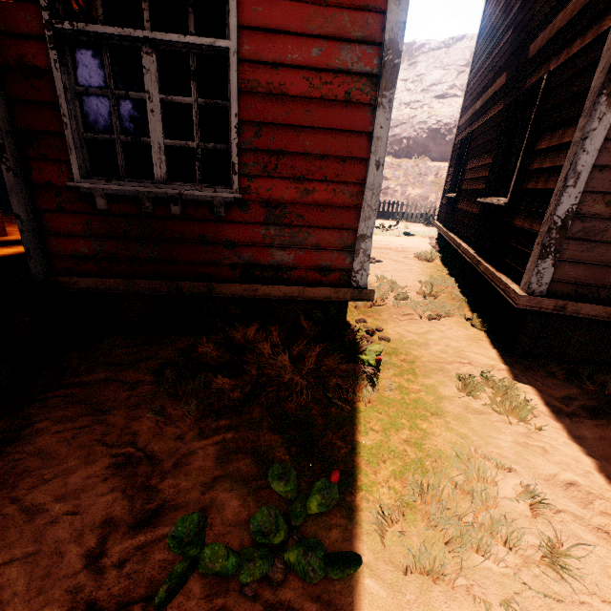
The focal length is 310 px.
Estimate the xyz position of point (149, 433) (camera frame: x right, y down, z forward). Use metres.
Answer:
(-1.09, 0.89, 2.12)

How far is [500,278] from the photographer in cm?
375

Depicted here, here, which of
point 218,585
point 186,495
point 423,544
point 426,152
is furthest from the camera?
point 426,152

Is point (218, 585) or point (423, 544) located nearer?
point (218, 585)

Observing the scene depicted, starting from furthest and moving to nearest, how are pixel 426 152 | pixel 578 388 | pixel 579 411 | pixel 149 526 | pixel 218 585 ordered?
pixel 426 152 > pixel 578 388 > pixel 579 411 > pixel 149 526 > pixel 218 585

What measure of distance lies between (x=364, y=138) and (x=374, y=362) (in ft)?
6.67

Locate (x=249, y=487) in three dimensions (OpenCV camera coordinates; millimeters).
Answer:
(-329, 1072, 1801)

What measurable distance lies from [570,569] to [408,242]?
994cm

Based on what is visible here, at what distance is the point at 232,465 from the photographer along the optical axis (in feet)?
6.37

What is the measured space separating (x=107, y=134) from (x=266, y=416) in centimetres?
284

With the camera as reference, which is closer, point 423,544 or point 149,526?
point 423,544

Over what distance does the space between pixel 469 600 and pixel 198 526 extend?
1.28 m

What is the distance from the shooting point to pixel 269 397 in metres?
2.59

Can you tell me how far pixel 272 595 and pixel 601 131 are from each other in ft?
13.4

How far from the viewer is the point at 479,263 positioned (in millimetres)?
4660

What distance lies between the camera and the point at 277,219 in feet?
9.75

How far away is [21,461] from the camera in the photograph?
1863mm

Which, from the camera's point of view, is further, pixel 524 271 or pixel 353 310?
pixel 353 310

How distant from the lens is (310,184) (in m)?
2.89

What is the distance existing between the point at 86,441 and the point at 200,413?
2.38 ft

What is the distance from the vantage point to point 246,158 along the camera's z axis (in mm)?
2760

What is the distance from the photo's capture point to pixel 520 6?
5.13 meters

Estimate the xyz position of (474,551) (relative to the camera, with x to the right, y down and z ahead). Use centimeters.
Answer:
(87, 126, 157)
